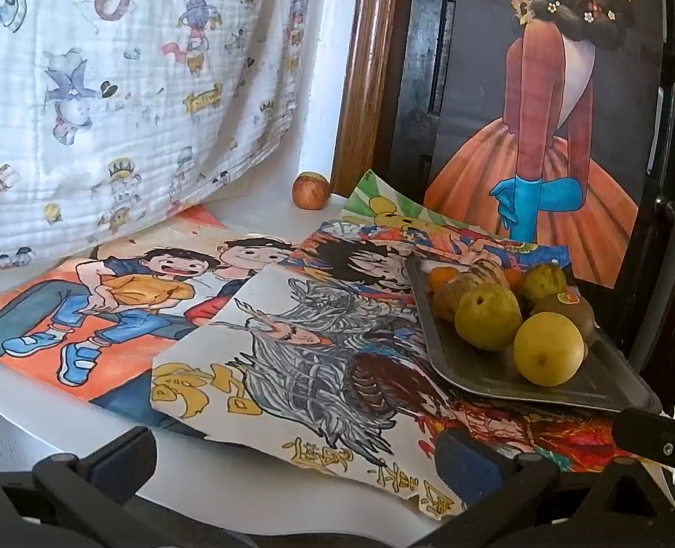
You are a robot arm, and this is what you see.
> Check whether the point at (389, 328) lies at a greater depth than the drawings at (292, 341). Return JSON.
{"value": true}
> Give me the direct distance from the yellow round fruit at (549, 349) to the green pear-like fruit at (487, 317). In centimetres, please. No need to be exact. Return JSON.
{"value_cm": 5}
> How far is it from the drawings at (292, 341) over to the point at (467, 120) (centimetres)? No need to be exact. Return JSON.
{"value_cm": 88}
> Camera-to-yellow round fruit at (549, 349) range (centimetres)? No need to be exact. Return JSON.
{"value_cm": 28}
